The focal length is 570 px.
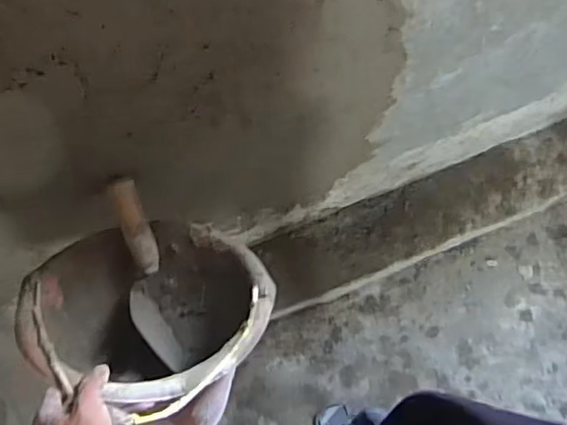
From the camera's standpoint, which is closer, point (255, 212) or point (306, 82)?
point (306, 82)

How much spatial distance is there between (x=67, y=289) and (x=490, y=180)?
1071mm

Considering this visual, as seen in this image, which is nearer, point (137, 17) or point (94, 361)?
point (137, 17)

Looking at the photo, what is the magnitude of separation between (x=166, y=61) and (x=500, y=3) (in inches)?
16.44

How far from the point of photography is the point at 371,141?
103.1 centimetres

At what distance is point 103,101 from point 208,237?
25.9cm

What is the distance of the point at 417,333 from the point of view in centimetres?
146.7

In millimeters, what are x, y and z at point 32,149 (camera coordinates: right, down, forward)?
(-267, -68, 619)

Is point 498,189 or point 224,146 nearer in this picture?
point 224,146

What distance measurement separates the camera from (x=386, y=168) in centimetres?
125.7

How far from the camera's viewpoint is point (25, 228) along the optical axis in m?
0.763

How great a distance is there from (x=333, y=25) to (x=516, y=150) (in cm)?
99.4

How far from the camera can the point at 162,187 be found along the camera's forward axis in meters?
0.898

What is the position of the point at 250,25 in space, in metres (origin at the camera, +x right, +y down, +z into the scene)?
(-0.031, -0.176, 0.535)

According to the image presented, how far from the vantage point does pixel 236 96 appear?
0.667m

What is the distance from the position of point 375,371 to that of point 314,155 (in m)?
0.729

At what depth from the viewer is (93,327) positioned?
76.5cm

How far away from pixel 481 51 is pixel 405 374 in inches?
35.75

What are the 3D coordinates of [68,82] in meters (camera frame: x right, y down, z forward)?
(-0.192, -0.117, 0.519)

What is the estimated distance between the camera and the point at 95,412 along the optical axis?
19.74 inches

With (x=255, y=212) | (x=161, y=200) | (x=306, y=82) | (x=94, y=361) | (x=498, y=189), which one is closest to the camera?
(x=306, y=82)

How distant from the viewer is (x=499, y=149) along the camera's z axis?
1.427 metres

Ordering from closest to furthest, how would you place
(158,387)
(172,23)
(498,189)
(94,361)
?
1. (172,23)
2. (158,387)
3. (94,361)
4. (498,189)
